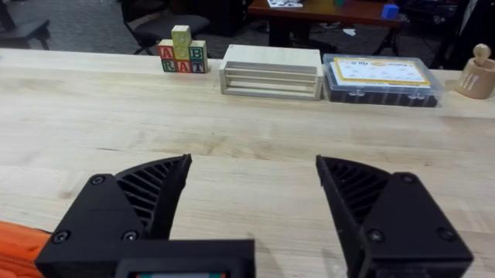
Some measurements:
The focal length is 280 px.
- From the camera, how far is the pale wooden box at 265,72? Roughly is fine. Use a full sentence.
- Seen from the camera, the pale wooden box at 265,72 lies at a depth of 52 cm.
